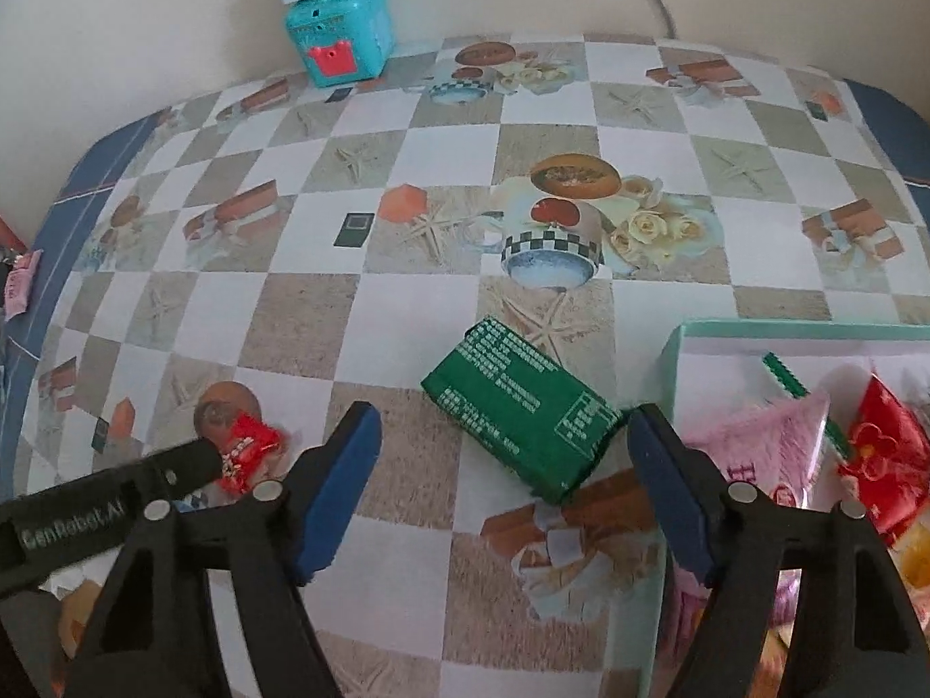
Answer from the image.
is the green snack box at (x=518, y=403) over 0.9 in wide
yes
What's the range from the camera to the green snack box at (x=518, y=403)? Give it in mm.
151 mm
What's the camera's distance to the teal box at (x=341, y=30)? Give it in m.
0.272 m
